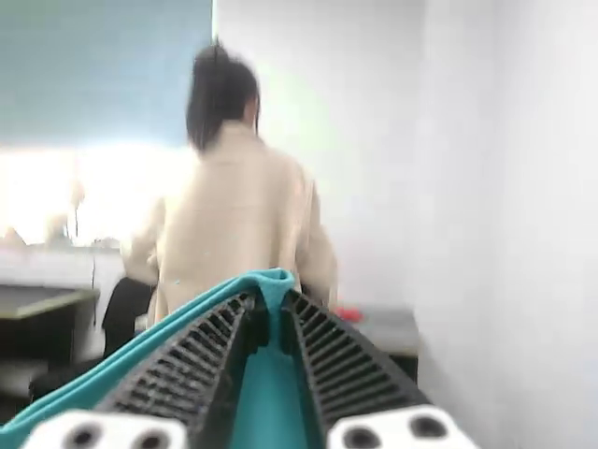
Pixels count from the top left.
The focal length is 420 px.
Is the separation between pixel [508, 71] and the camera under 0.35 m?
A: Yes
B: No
B
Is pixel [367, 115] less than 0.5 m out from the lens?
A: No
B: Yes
A
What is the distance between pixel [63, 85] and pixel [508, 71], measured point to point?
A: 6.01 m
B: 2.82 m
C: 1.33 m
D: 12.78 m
C
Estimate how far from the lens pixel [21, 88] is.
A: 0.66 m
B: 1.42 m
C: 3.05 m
B
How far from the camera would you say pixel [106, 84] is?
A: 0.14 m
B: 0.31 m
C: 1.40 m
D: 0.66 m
C
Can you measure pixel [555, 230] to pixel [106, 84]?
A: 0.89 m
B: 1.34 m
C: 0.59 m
B
